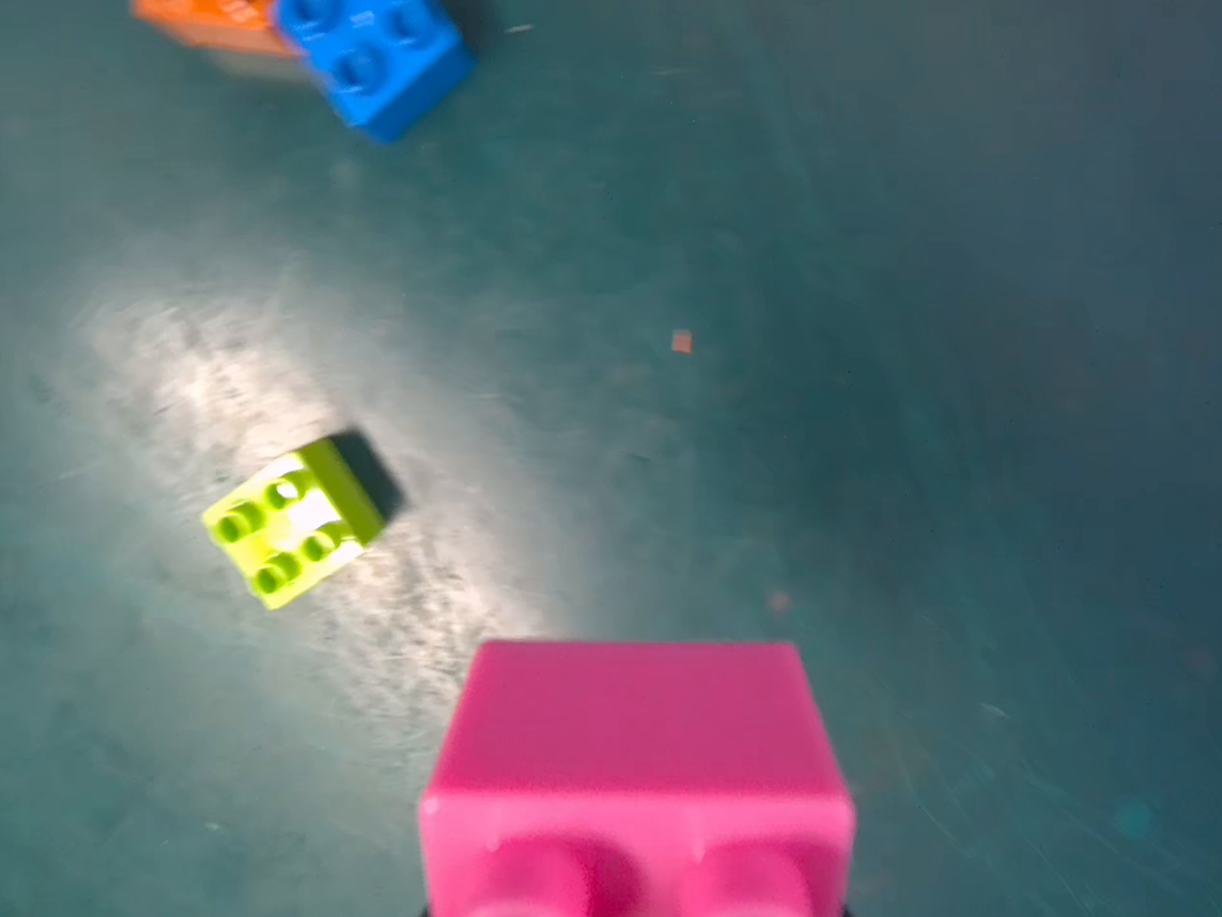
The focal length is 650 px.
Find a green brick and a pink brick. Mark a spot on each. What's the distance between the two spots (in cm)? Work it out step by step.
Green brick: at (299, 519), depth ≈ 18.3 cm
Pink brick: at (634, 813), depth ≈ 6.0 cm
Difference across the image ≈ 9.3 cm
Depth difference = 18.3 − 6.0 = 12.3 cm
Distance = √(difference across the image² + depth difference²) = √(9.3² + 12.3²) = 15.4 cm
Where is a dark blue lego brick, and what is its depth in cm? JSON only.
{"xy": [382, 47], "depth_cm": 15.7}
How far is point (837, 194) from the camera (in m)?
0.179
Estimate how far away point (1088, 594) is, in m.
0.201
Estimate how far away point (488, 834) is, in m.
0.061
